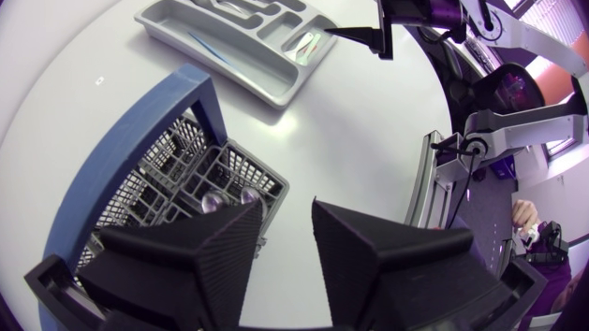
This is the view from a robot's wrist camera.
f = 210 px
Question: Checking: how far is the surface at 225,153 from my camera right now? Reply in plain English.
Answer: The camera is separated from the surface at 225,153 by 0.167 meters.

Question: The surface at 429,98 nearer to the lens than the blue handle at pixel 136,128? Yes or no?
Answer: no

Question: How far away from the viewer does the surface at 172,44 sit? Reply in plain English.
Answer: The distance from the camera to the surface at 172,44 is 0.290 meters.

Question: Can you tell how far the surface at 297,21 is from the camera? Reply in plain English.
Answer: The surface at 297,21 has a depth from the camera of 0.363 meters.

